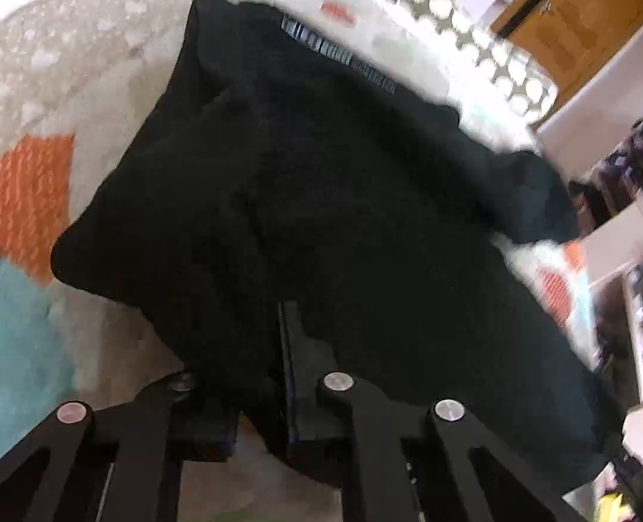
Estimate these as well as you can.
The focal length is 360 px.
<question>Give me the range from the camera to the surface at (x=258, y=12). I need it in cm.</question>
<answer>23.4 centimetres.</answer>
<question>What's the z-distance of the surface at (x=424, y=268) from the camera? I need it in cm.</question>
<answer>20.8 centimetres.</answer>
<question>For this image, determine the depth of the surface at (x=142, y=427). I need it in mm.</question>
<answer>63 millimetres.</answer>
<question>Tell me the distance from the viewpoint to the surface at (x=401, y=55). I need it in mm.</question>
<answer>387 millimetres.</answer>
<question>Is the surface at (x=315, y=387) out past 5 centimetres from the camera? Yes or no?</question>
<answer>Yes.</answer>
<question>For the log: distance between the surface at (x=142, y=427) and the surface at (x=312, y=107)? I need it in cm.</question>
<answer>20.2 centimetres.</answer>
